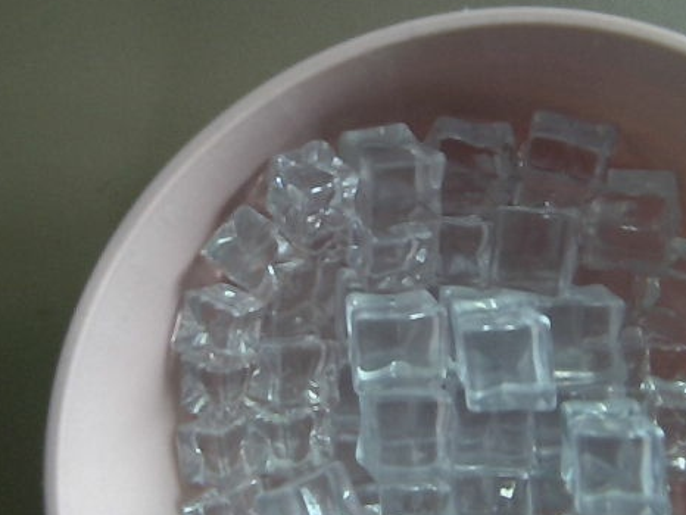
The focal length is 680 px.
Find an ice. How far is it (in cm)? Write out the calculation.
Location: (461, 353)
Edges: (498, 294), (506, 411)
Size in the image = sqrt((506 - 498)**2 + (411 - 294)**2) = 117 px
True size ~ 3.1 cm
Depth = focal length * true size / size in the image = 680 * 3.1 / 117 = 18.0 cm
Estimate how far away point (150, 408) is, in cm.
18.7
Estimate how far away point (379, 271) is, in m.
0.187
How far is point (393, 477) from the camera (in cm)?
18.4
